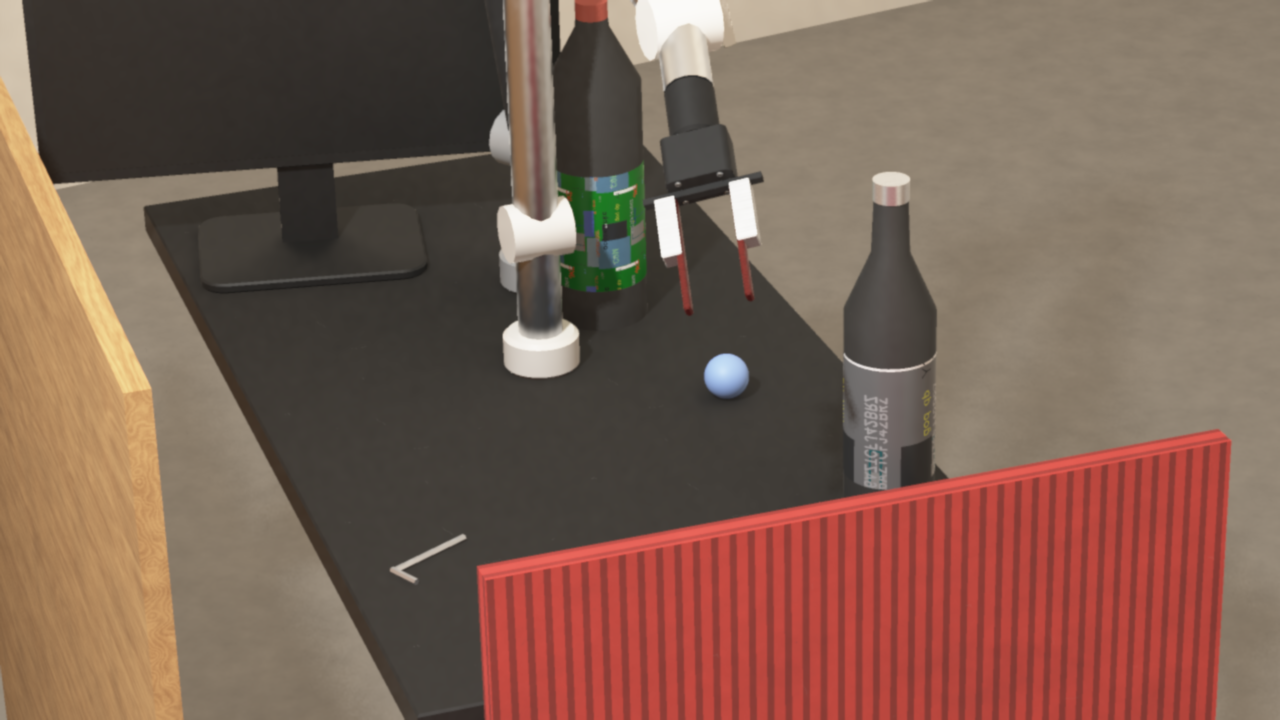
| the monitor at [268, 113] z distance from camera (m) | 3.3 |
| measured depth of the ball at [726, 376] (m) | 3.0 |
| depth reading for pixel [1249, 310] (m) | 5.4 |
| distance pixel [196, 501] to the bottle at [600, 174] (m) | 1.9 |
